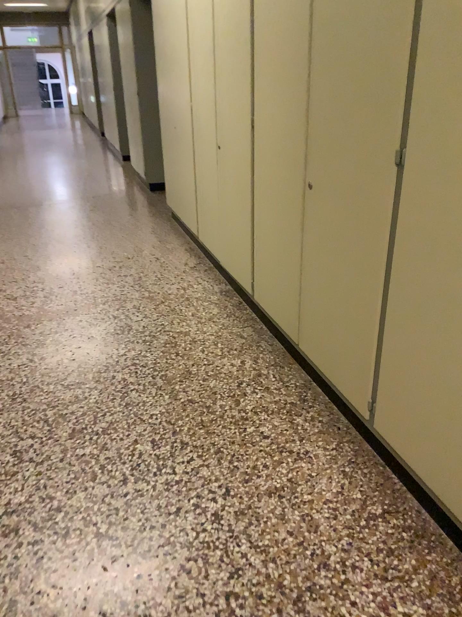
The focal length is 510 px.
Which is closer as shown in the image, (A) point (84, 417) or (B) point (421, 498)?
(B) point (421, 498)

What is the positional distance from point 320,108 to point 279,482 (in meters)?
1.44

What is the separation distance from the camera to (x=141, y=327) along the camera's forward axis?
122 inches

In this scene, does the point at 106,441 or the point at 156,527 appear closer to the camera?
the point at 156,527

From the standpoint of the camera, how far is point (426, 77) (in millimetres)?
1397

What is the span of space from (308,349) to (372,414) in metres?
0.57

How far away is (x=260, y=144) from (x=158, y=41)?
279 cm

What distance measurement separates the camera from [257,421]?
225cm

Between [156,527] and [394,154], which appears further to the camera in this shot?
[156,527]

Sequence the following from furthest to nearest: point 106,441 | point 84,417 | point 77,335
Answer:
point 77,335
point 84,417
point 106,441

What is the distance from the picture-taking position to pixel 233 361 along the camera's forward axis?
8.93 feet

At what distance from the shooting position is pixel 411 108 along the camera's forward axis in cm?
147

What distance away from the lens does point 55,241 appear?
4582mm

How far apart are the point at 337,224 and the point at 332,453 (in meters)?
0.91

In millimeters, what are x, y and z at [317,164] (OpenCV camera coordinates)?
(356, -559, 2074)

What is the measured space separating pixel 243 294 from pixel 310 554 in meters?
1.98

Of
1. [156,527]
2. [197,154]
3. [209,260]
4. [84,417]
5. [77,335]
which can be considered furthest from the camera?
[209,260]

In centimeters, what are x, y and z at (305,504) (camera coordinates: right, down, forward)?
(27, 72, 181)

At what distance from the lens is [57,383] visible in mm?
2580

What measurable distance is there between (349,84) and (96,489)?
1723 millimetres

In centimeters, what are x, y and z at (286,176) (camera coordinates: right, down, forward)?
(26, -59, 240)

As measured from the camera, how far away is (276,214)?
257 centimetres

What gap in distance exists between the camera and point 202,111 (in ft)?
11.6
